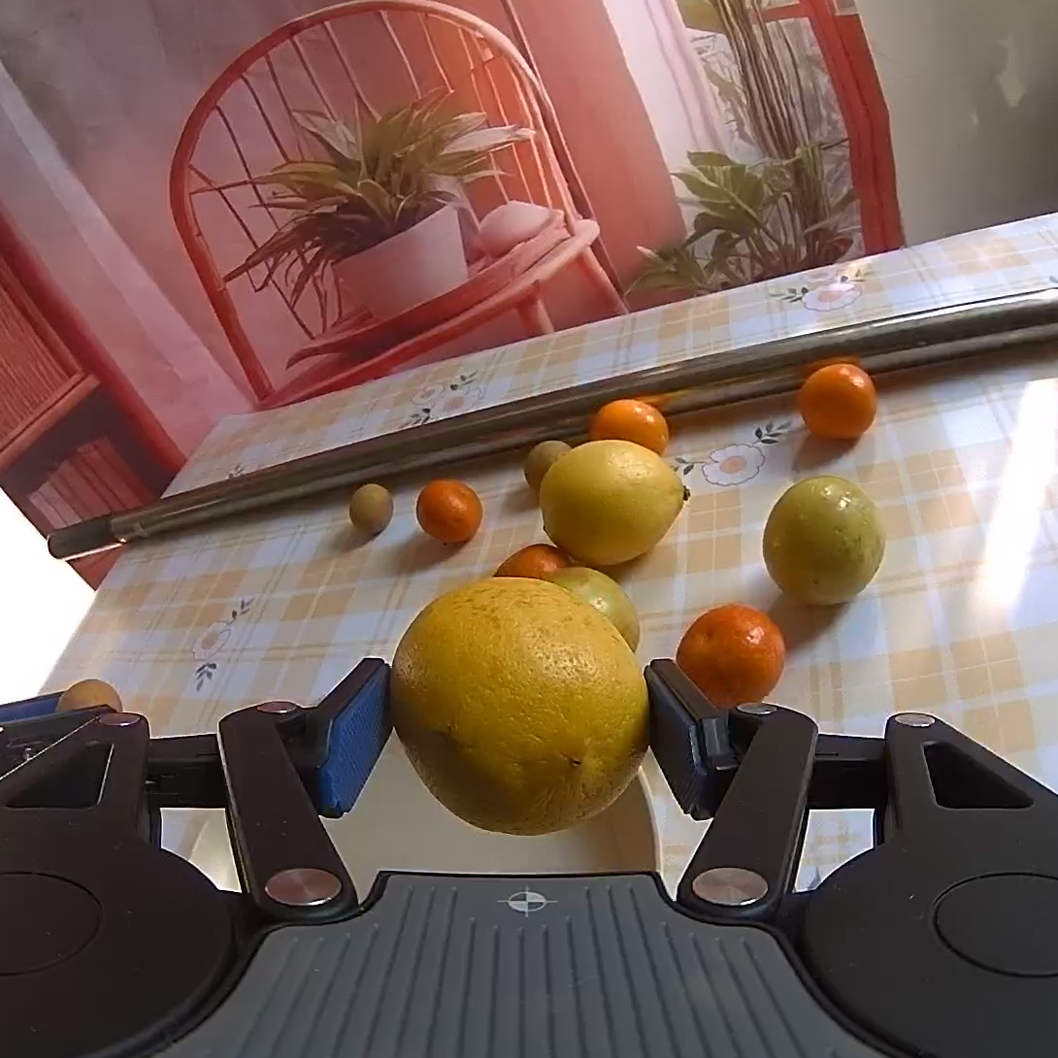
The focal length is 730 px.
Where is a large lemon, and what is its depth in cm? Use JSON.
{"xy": [515, 691], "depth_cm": 11.3}
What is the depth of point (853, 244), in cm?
91.2
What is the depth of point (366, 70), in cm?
61.2
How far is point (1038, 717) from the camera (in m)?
0.190
